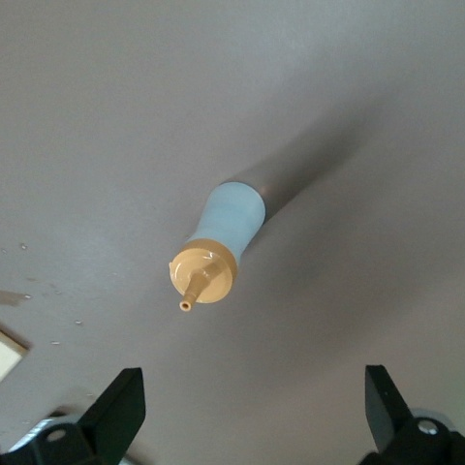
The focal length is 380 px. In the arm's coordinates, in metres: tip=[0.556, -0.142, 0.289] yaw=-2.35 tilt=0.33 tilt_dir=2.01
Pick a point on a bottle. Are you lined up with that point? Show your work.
Bottle: pixel (224, 233)
Where the gripper would land: (297, 181)
Error right in the image ~ -0.059 m
Error up in the image ~ -0.016 m
Image right, in the arm's axes = (cos(yaw), sin(yaw)) = (cos(-2.35), sin(-2.35)) = (-0.703, -0.711)
Image up, in the arm's axes = (-sin(yaw), cos(yaw)) = (0.711, -0.703)
Move = error right * image right + error up * image up = -0.059 * (-0.703, -0.711) + (-0.016) * (0.711, -0.703) = (0.030, 0.053) m
Goal = tip + move = (0.556, -0.142) + (0.030, 0.053) = (0.586, -0.089) m
Distance to move = sqrt(0.030**2 + 0.053**2) = 0.061 m
Lined up (within 0.02 m)? 0.061 >= 0.02, so no
